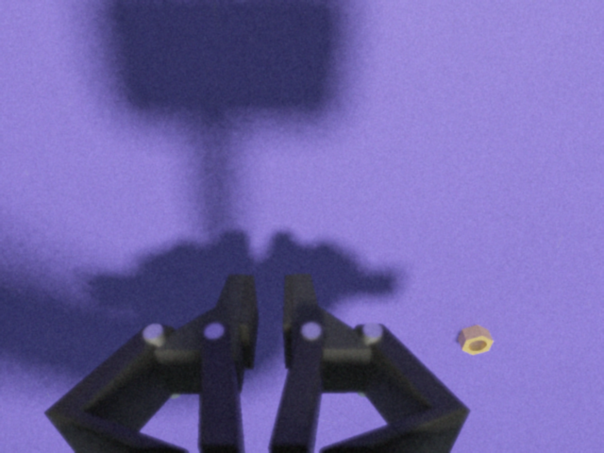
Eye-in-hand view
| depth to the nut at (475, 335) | 186 mm |
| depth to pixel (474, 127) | 130 mm |
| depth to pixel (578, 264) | 166 mm |
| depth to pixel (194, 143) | 134 mm |
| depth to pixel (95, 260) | 166 mm |
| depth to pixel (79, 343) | 200 mm |
